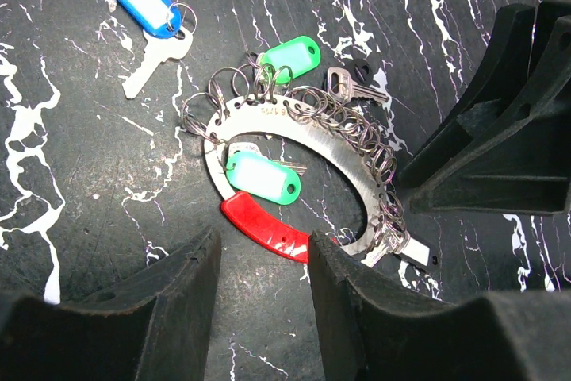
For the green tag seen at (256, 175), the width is 2.2 cm.
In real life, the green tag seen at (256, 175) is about 4.7 cm long.
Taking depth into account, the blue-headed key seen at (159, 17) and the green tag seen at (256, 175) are 10.0 cm apart.
